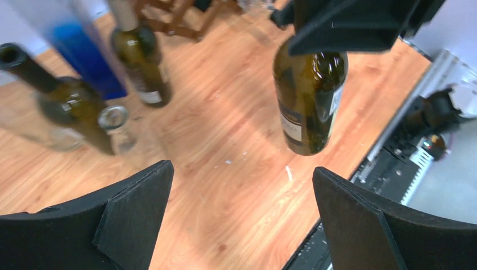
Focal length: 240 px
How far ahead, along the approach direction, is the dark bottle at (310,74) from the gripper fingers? 0.107 metres
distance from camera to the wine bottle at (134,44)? 0.359 metres
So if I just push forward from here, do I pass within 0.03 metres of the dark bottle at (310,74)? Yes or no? no
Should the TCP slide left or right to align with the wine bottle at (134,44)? left
